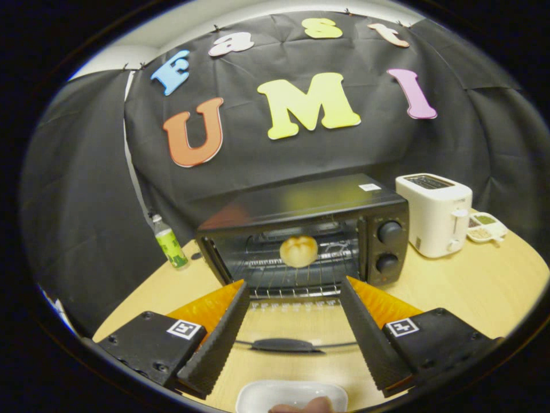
<question>Is the green-labelled bottle at (169, 241) further away from the camera than the white toaster at (435, 215)?</question>
<answer>yes</answer>
<question>depth from camera for the spot at pixel (240, 88)
Use cm. Reply in plain English.</question>
<answer>58.9 cm from the camera.</answer>
<question>What's the camera depth reading for the spot at pixel (209, 209)? Use cm. Reply in plain English.</question>
<answer>Maybe 71.4 cm.</answer>
<question>From this vantage point, how far off is the spot at pixel (176, 109)? Use cm. Reply in plain English.</question>
<answer>I'd estimate 63.3 cm.</answer>
